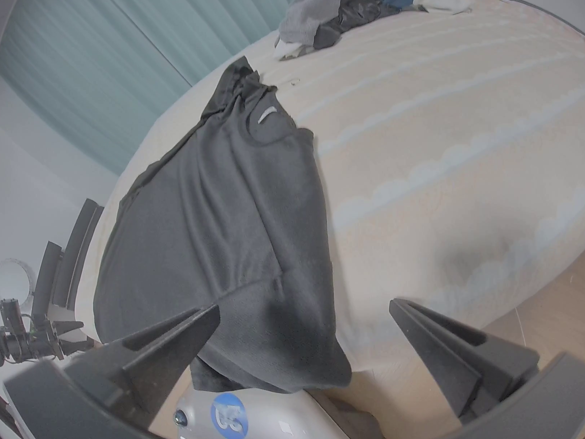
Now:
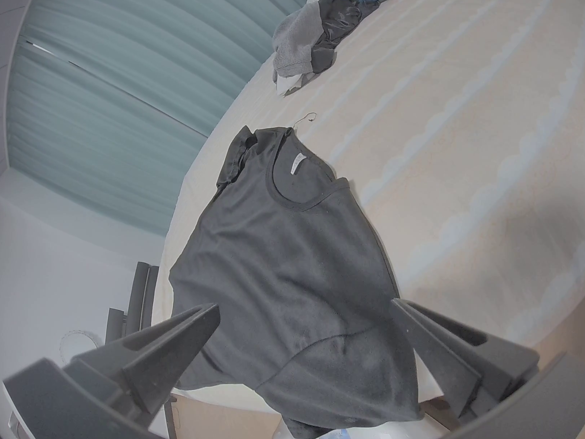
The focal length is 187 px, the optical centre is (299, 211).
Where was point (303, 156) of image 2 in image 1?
[274, 110]
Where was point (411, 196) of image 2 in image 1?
[357, 158]
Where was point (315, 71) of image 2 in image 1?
[315, 47]
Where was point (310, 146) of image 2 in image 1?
[283, 104]
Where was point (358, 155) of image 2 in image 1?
[322, 118]
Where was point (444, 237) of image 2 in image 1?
[377, 197]
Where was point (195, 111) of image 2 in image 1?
[189, 57]
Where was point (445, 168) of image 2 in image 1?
[395, 142]
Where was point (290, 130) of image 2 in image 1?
[273, 87]
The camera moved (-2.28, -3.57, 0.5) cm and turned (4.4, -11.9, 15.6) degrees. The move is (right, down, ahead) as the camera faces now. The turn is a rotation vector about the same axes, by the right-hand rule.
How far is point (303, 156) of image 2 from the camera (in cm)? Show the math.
Match in image 1: (274, 110)
Lens distortion: too large to triangulate
Depth by eye ≈ 24.5 cm
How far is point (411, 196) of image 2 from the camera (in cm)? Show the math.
Match in image 1: (357, 158)
Lens distortion: too large to triangulate
Depth by eye ≈ 13.1 cm
